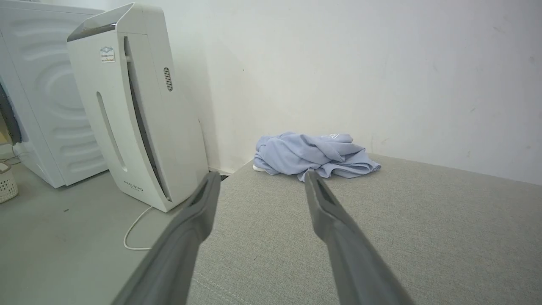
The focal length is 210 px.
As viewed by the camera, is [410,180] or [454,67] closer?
[410,180]

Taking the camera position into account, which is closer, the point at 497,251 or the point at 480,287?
the point at 480,287

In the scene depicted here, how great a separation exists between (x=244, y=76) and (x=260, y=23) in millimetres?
207

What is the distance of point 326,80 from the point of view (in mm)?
718

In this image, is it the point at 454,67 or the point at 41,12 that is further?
the point at 41,12

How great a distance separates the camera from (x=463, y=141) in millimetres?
584

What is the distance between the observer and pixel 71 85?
3.385 feet

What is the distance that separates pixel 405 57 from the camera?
1.922ft

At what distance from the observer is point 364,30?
2.001ft

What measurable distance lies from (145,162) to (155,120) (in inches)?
6.52

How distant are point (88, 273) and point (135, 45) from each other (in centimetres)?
77.9

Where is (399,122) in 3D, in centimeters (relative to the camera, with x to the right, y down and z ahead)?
(41.0, -8.1, 65.1)

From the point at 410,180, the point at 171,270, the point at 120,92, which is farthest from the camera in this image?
the point at 120,92

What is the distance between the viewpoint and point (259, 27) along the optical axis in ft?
2.507

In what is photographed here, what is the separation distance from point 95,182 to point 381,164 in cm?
149.8

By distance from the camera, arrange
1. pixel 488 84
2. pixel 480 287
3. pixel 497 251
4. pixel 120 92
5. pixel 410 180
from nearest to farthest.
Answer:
pixel 480 287 → pixel 497 251 → pixel 410 180 → pixel 488 84 → pixel 120 92

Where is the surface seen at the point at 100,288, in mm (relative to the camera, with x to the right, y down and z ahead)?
(-535, 444, 635)

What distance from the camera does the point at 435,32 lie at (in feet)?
1.744

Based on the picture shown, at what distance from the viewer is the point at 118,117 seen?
2.446ft

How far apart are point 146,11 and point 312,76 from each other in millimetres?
588

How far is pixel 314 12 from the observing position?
2.160 feet

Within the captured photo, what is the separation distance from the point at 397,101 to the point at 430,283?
54.3cm

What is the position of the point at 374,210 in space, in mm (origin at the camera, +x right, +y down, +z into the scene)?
(169, 101, 334)
